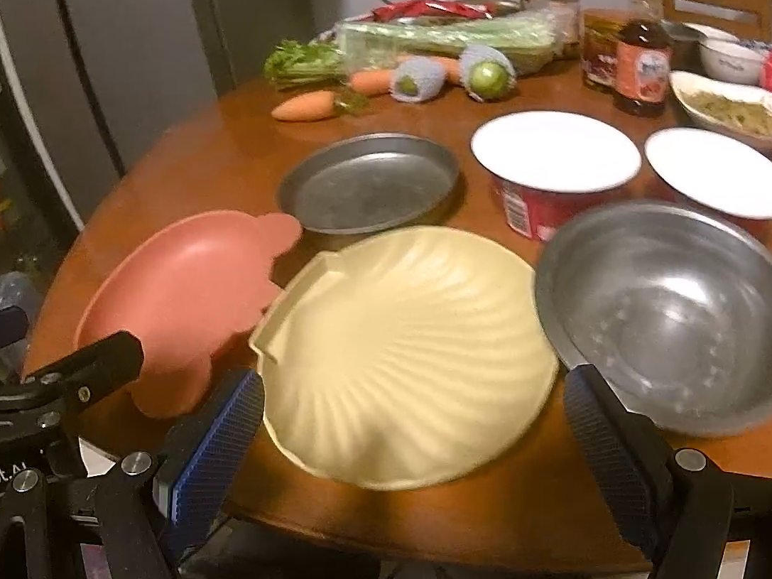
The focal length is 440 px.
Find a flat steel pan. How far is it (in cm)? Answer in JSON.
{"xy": [369, 186], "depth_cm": 35.0}
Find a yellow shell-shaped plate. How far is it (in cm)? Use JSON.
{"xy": [412, 349], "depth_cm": 21.7}
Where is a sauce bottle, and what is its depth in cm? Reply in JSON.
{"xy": [643, 65], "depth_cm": 38.0}
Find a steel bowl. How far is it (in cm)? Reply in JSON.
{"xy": [675, 314], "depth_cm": 21.6}
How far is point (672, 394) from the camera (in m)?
0.180
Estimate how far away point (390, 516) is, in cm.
15.9
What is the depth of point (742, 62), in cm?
42.9
